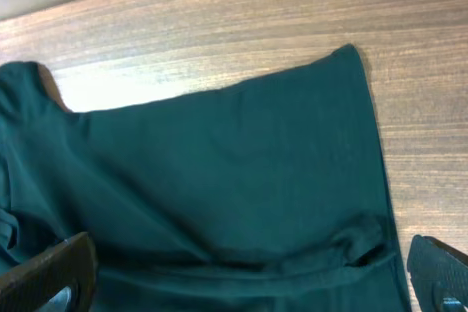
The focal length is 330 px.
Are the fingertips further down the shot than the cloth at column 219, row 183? Yes.
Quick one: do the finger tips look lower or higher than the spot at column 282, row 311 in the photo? The finger tips are higher in the photo.
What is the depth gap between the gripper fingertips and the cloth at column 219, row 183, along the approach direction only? Still 22.1 centimetres.
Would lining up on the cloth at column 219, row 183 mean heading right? No.
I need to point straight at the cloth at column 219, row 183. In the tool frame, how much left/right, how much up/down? Shift 4.5 centimetres left and 12.4 centimetres down.
